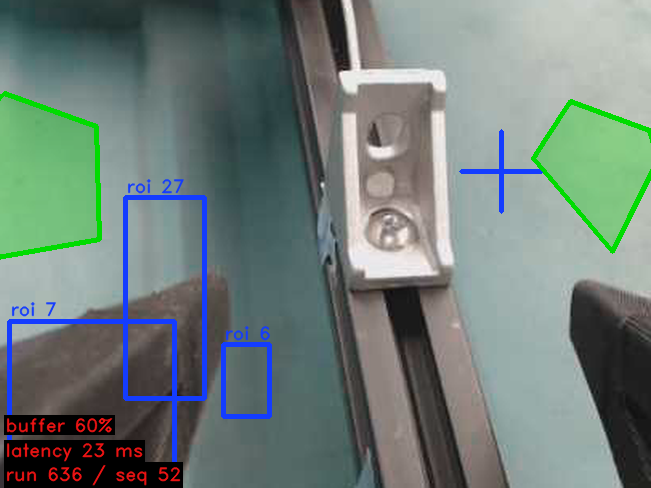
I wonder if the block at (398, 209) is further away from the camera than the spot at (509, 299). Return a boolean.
False
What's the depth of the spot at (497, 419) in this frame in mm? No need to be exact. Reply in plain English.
207 mm or so.
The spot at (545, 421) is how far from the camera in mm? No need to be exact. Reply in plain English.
Maybe 207 mm.
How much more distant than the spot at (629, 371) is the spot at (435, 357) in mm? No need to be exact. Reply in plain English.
by 38 mm
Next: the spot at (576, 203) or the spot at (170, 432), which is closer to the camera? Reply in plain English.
The spot at (170, 432), I think.
